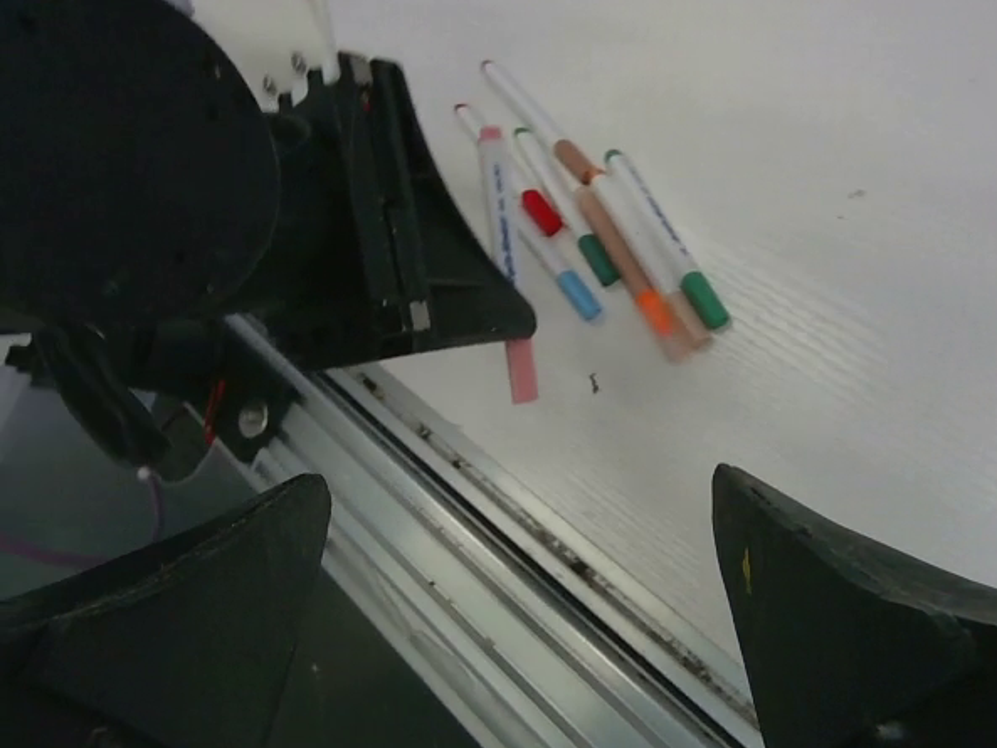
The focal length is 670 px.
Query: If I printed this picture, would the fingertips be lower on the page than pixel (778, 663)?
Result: Nope.
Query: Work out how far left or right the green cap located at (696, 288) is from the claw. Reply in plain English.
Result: The lateral shift required before the jaws line up with the green cap located at (696, 288) is 8.5 cm right.
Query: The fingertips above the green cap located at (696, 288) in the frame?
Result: Nope.
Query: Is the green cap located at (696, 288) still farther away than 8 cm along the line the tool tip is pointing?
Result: Yep
